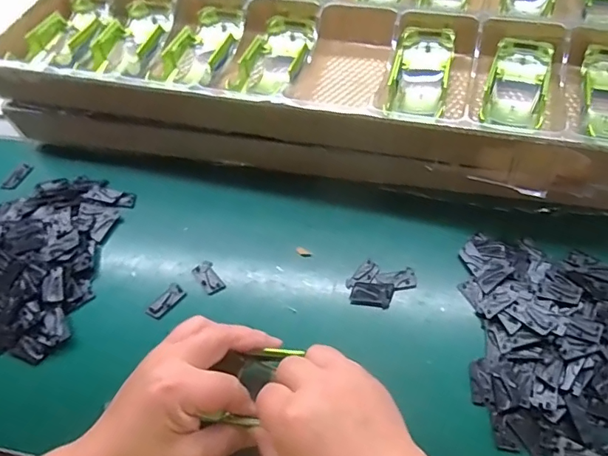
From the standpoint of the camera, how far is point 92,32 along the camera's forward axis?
0.538 m

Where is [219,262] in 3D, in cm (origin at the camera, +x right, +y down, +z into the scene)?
(-7.6, 3.2, 47.3)

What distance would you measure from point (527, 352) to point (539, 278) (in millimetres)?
66

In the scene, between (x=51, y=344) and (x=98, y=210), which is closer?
(x=51, y=344)

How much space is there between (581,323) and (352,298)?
0.187m

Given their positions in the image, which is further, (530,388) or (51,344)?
(51,344)

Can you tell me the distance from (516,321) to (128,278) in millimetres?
348

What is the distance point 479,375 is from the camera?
36.6 centimetres

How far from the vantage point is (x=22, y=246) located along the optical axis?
0.502 metres

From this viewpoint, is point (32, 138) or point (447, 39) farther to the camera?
point (32, 138)

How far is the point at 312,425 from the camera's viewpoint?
0.963ft

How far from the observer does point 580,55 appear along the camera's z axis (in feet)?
1.361

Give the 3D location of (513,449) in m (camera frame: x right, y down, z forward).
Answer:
(0.152, 0.159, 0.339)

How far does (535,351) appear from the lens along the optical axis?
1.171 feet

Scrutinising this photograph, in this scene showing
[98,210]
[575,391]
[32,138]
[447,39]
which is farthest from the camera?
[32,138]

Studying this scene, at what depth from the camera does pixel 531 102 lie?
426mm

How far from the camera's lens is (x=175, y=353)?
1.173 feet

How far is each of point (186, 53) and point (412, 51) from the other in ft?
0.774

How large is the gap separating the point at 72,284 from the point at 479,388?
369mm

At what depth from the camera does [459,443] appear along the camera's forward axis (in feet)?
1.164

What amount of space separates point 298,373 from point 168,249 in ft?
0.696

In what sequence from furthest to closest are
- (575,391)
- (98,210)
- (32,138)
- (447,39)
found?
1. (32,138)
2. (98,210)
3. (447,39)
4. (575,391)

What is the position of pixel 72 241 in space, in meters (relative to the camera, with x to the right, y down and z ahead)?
(-0.216, 0.011, 0.497)
